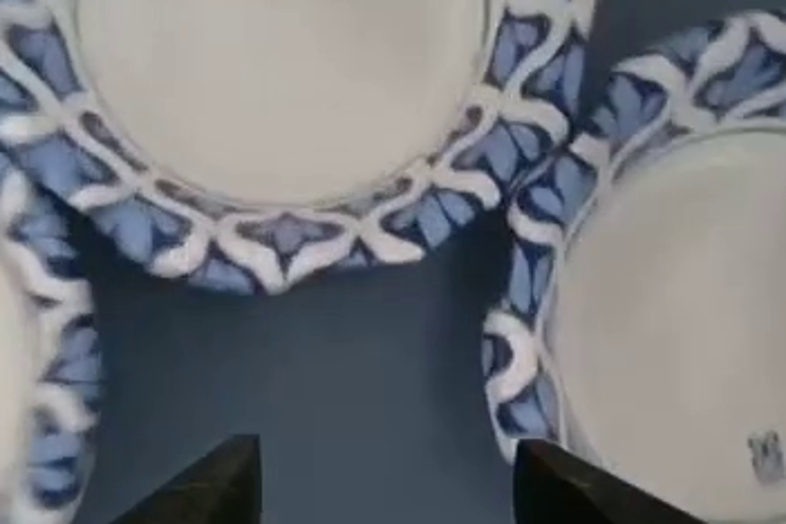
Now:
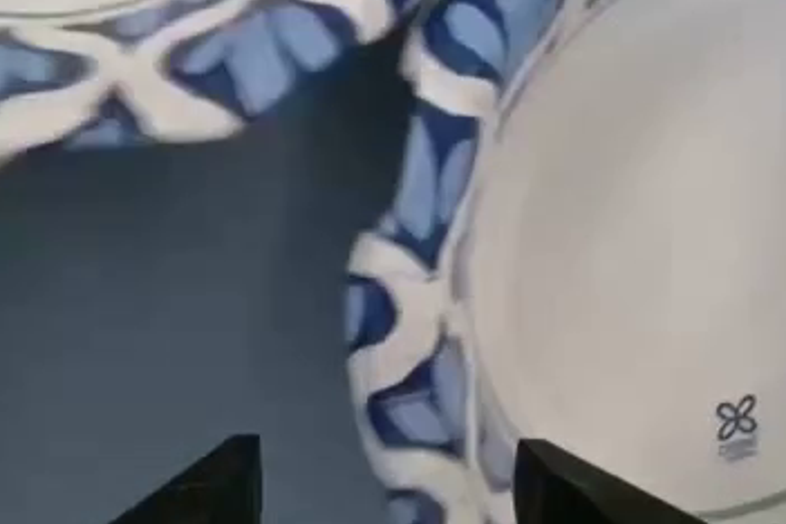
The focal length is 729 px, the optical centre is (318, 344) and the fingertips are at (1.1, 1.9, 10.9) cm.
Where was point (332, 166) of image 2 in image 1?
[467, 279]
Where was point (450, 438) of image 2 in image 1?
[549, 433]
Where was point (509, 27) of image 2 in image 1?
[564, 197]
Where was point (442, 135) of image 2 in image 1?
[532, 254]
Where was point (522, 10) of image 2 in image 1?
[571, 188]
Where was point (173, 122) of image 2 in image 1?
[391, 253]
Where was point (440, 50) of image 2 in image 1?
[527, 210]
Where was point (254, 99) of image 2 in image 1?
[432, 240]
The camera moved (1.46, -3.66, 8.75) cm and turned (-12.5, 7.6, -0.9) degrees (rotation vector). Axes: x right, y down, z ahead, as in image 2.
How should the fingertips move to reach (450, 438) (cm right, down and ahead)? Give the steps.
Same point in image 1: (549, 433)
Lens distortion: small
Corrected for the turn = (549, 433) rotated by (12.5, -7.6, 0.9) degrees = (445, 276)
Shift in y = 276 - 438 = -162 px
Pixels from centre = 276 - 344 = -68 px
Depth = (focal length * move down - pixels from centre * move ahead) / shift = (729 * (-3.66) - (-68) * 8.75) / (-162) = (-2668.14 - (-595)) / (-162) = -2073.14 / (-162) = 12.8 cm
Right of the camera = (x - centre x) * depth / focal length = (450 - 318) * 12.8 / 729 = 2.3 cm
Down from the camera = (y - centre y) * depth / focal length = (438 - 344) * 12.8 / 729 = 1.7 cm
From the fingertips = (right, down, depth) - fingertips = (2.3, 1.7, 12.8) - (1.1, 1.9, 10.9) = (1.2, -0.2, 1.9) cm
Between the fingers? no
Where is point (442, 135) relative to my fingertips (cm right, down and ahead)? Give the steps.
Same point in image 1: (532, 254)
Lens distortion: small
Corrected for the turn = (532, 254) rotated by (12.5, -7.6, 0.9) degrees = (441, 93)
Shift in y = 93 - 135 = -42 px
Pixels from centre = 93 - 344 = -251 px
Depth = (focal length * move down - pixels from centre * move ahead) / shift = (729 * (-3.66) - (-251) * 8.75) / (-42) = (-2668.14 - (-2196.25)) / (-42) = -471.89 / (-42) = 11.2 cm
Right of the camera = (x - centre x) * depth / focal length = (442 - 318) * 11.2 / 729 = 1.9 cm
Down from the camera = (y - centre y) * depth / focal length = (135 - 344) * 11.2 / 729 = -3.2 cm
From the fingertips = (right, down, depth) - fingertips = (1.9, -3.2, 11.2) - (1.1, 1.9, 10.9) = (0.8, -5.1, 0.3) cm
Between the fingers? no
